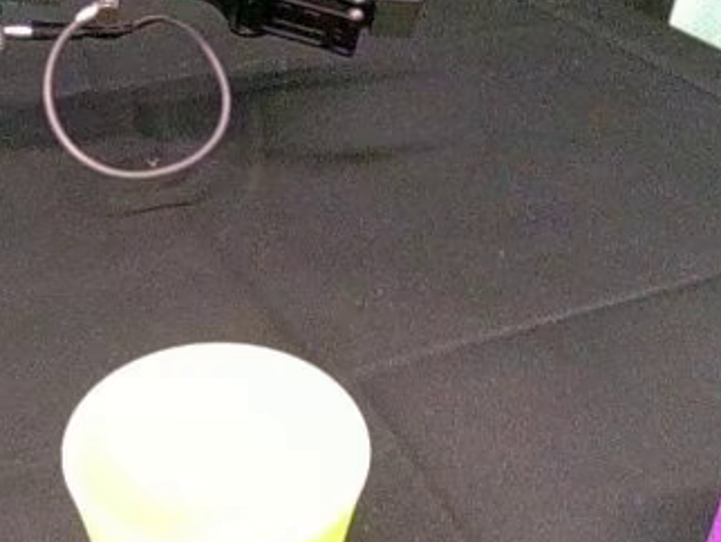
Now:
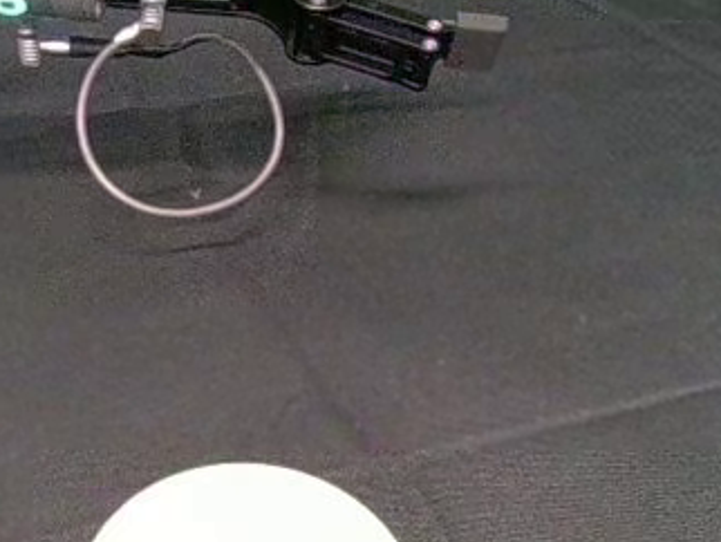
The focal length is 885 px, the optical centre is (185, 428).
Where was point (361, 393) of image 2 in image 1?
[310, 321]
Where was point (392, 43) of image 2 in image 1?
[323, 14]
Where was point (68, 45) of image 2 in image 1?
[30, 29]
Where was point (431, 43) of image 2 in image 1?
[356, 13]
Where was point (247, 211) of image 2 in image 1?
[200, 174]
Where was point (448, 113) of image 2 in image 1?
[378, 86]
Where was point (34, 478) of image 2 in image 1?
[25, 404]
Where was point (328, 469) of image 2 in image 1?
hidden
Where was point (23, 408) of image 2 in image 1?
[10, 349]
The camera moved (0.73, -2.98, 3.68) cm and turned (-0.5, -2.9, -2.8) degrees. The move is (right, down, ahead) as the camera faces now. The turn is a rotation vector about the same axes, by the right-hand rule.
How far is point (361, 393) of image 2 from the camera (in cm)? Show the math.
Same point in image 1: (310, 321)
Lens distortion: small
Without the rotation = (310, 321) rotated by (0.5, 2.9, 2.8) degrees = (362, 320)
Parallax in y = 320 − 393 = -73 px
Pixels from centre = 320 − 428 = -108 px
Depth = (focal length × move down − pixels from centre × move ahead) / parallax = (885 × (-2.98) − (-108) × 3.68) / (-73) = (-2637.3 − (-397.44)) / (-73) = -2239.86 / (-73) = 30.7 cm
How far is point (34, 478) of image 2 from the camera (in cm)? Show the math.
Same point in image 1: (25, 404)
Lens distortion: small
Without the rotation = (25, 404) rotated by (0.5, 2.9, 2.8) degrees = (72, 390)
Parallax in y = 390 − 478 = -88 px
Pixels from centre = 390 − 428 = -38 px
Depth = (focal length × move down − pixels from centre × move ahead) / parallax = (885 × (-2.98) − (-38) × 3.68) / (-88) = (-2637.3 − (-139.84)) / (-88) = -2497.46 / (-88) = 28.4 cm
